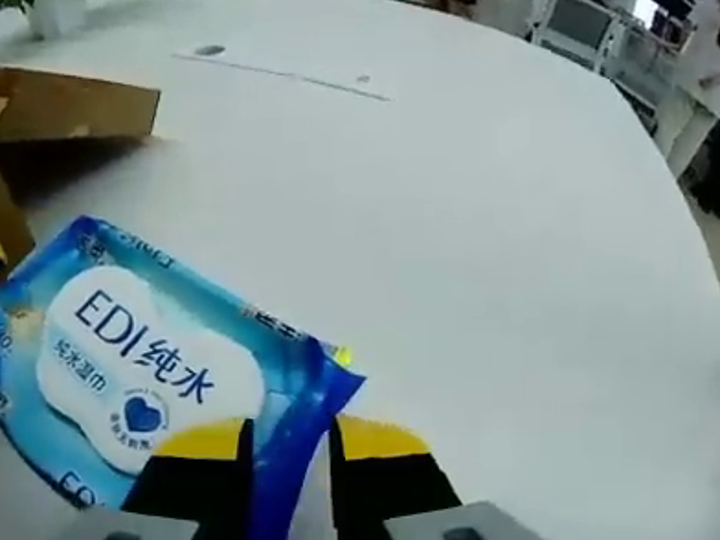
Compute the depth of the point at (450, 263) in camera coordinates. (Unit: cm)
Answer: 24.7 centimetres
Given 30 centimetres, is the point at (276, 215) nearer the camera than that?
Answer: yes
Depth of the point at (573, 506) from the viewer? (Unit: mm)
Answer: 155 millimetres
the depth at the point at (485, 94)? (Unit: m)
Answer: 0.448 metres
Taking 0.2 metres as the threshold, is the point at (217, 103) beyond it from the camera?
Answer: yes
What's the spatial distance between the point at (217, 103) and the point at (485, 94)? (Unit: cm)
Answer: 33.1 centimetres
